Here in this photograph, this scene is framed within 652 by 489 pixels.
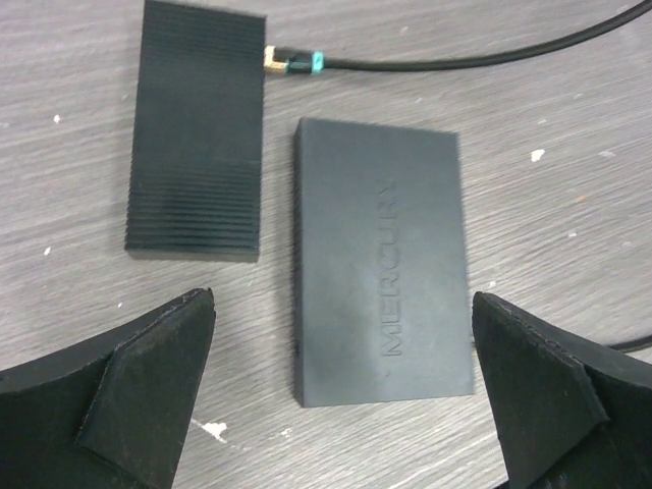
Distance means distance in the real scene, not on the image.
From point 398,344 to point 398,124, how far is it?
14.4 centimetres

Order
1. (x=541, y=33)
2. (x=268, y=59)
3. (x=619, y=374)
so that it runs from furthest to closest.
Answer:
1. (x=541, y=33)
2. (x=268, y=59)
3. (x=619, y=374)

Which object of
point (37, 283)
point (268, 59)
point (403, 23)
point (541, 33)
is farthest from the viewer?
point (541, 33)

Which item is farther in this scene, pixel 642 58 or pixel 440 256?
pixel 642 58

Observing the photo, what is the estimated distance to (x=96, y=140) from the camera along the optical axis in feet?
0.811

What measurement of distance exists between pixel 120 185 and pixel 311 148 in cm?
10.6

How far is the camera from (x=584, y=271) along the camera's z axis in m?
0.304

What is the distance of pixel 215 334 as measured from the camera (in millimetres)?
243

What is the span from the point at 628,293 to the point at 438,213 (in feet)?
0.562

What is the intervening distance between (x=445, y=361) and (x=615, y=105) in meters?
0.259

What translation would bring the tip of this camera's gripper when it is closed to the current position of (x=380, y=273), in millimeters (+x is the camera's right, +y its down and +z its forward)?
(25, -3, 95)

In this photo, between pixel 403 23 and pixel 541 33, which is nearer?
pixel 403 23

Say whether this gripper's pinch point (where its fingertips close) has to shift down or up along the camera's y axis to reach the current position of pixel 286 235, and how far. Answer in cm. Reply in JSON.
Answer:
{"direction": "up", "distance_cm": 2.4}

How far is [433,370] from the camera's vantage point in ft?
0.789

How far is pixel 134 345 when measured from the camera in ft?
0.320

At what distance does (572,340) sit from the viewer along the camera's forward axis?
0.095 metres

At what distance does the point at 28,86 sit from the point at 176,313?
20.1 cm

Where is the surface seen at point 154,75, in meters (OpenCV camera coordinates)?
(-0.090, -0.089, 0.236)

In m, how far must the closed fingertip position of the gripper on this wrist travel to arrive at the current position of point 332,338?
0.088

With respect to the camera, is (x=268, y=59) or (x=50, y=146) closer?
(x=50, y=146)

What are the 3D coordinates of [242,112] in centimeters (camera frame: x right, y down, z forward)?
(-4.5, -7.2, 24.4)

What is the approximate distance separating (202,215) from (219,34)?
0.341ft

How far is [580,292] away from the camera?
0.299m

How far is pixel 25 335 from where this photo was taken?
224mm

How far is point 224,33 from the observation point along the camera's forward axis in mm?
249

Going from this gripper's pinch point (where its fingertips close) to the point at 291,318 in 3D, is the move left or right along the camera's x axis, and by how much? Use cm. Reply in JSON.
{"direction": "left", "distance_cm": 2.5}

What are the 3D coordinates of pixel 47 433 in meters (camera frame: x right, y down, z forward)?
(-0.043, 0.029, 0.070)
